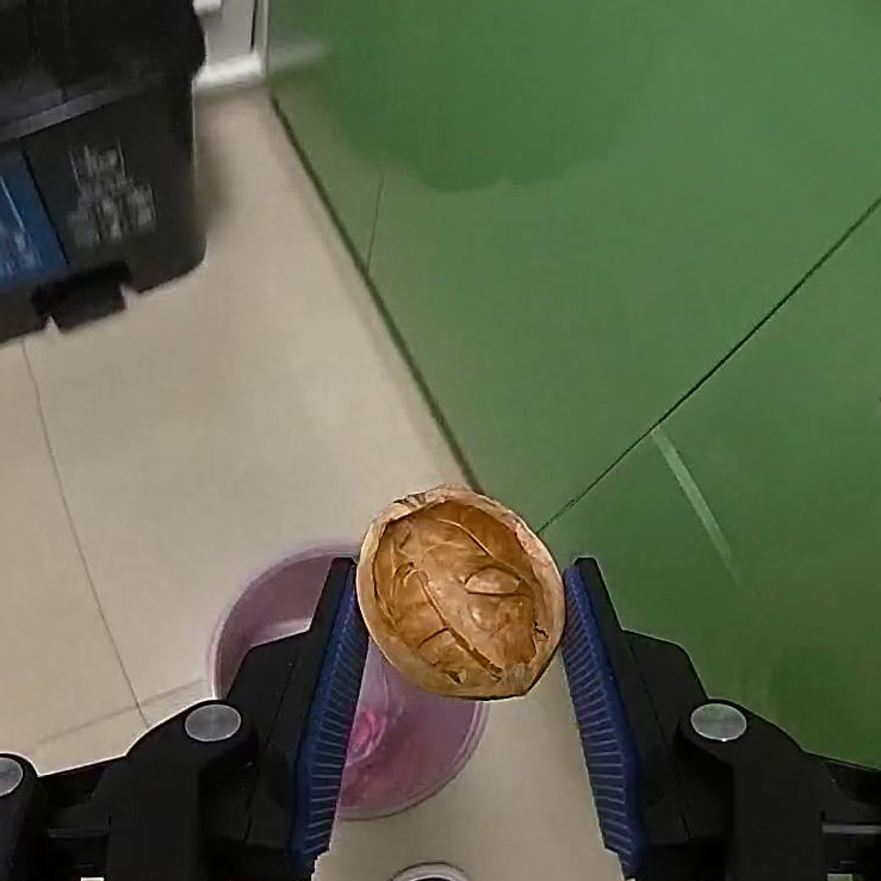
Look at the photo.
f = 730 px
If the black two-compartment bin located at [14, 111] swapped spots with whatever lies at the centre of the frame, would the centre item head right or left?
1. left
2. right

1

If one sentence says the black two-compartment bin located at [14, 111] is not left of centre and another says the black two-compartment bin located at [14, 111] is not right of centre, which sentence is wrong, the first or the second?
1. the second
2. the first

2

